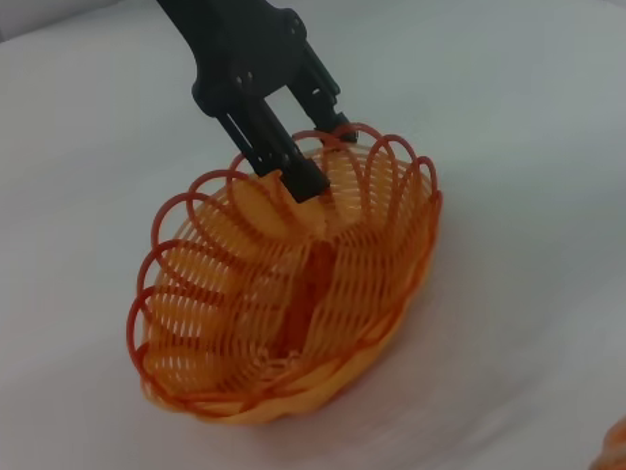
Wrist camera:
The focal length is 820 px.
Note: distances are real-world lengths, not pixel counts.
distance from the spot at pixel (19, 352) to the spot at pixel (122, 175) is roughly 15.7 centimeters
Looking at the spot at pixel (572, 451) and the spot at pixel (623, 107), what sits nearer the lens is the spot at pixel (572, 451).
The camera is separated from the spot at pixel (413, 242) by 38.2 centimeters.
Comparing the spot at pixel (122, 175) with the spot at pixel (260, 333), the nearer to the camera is the spot at pixel (260, 333).
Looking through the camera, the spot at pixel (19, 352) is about 42.1 centimeters away.
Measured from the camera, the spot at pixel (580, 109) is 48.6 centimeters away.
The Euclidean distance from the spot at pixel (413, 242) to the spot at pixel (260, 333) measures 8.2 centimeters.
